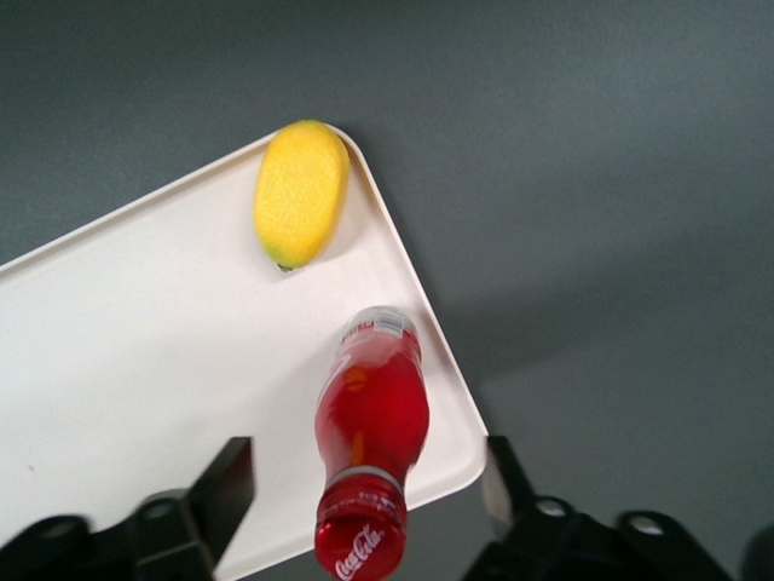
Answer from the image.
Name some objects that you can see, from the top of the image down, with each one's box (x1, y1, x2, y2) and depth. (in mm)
- yellow mango: [254, 120, 350, 271], 248 mm
- white tray: [0, 131, 485, 581], 306 mm
- red Coca-Cola bottle: [314, 306, 429, 581], 167 mm

